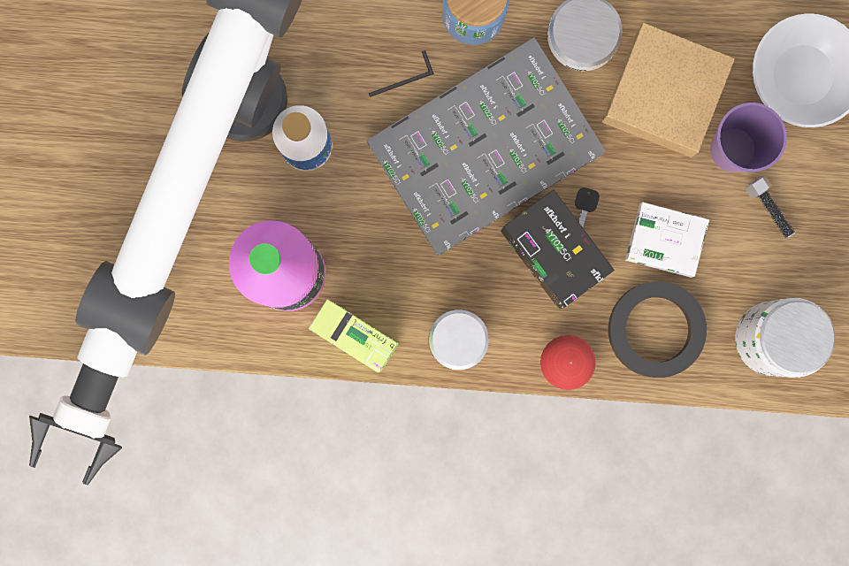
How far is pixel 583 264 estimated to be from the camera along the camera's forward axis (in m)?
1.888

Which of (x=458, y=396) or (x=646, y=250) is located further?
(x=458, y=396)

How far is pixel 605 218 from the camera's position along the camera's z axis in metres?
1.971

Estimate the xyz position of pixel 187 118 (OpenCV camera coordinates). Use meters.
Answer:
(-0.249, -0.173, 1.764)

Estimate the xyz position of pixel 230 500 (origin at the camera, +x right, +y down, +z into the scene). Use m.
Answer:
(-0.331, 0.370, 2.859)

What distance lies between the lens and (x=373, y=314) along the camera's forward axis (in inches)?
77.38

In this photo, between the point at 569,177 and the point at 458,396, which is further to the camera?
the point at 458,396

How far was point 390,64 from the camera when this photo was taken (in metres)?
1.978

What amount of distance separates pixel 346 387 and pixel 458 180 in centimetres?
98.3

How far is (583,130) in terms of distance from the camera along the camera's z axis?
195.0 cm

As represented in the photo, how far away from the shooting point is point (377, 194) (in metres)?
1.971

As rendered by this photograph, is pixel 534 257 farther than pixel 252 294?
Yes

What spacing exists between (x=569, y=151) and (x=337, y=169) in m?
0.272

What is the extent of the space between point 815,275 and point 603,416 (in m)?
0.941

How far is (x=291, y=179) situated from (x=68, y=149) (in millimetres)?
264

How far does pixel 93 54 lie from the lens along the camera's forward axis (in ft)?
6.485

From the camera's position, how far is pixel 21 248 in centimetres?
196.7

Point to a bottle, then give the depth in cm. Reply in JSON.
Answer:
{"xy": [277, 266], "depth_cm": 165.6}

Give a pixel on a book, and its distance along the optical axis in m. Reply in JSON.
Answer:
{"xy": [485, 146], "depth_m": 1.949}
